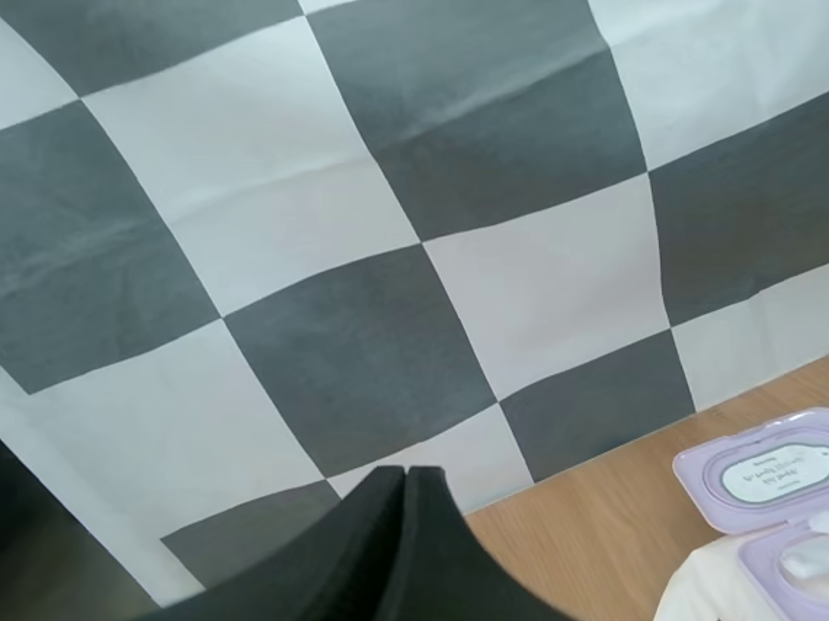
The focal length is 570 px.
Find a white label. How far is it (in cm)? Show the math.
Position in the image: (775, 473)
Edge pixels: (772, 449), (788, 493)
Span in pixels = √((788 - 772)² + (493 - 449)²) = 47 px
Real span ≈ 2.8 cm
Depth = focal length × real span / span in pixels = 570 × 2.8 / 47 = 34.0 cm
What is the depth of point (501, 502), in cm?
46.2
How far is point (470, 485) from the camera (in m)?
0.490
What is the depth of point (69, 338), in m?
0.354
